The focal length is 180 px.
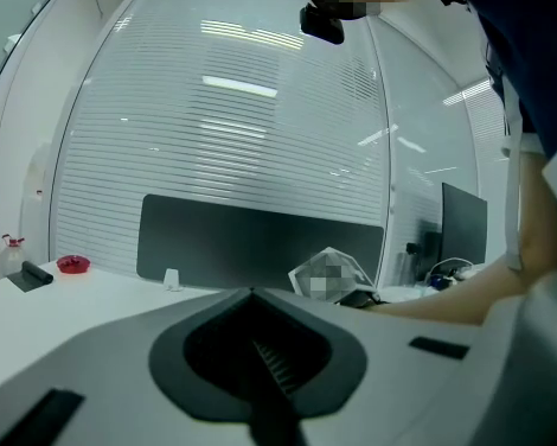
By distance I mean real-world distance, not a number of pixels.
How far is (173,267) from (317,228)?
1.399ft

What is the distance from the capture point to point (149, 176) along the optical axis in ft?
1.34

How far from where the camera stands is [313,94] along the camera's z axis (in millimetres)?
561

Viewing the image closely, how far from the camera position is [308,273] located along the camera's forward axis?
0.23 metres

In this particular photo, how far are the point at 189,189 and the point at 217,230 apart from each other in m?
0.15

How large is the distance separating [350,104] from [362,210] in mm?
423

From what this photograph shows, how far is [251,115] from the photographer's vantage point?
1.621ft

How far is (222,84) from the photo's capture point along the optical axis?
0.45 metres

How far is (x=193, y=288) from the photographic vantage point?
1.473 ft

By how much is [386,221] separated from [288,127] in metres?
0.54

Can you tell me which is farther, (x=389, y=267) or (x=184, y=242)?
(x=389, y=267)

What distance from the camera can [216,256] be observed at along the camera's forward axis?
459 millimetres

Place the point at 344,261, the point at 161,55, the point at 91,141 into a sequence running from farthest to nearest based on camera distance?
the point at 161,55, the point at 91,141, the point at 344,261

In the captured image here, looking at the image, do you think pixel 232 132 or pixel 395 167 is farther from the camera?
pixel 395 167

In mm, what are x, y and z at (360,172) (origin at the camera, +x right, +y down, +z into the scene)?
(316, -184, 643)

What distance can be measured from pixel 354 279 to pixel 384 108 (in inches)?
33.62

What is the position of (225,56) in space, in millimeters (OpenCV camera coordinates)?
(-163, -578, 445)

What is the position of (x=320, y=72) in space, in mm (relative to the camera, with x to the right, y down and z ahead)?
(190, -586, 569)

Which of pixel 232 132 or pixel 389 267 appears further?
pixel 389 267

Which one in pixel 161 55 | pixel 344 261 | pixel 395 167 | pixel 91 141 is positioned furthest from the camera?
pixel 395 167

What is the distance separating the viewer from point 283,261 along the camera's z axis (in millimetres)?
522

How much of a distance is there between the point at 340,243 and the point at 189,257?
462 mm

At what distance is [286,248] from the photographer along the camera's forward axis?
520 millimetres
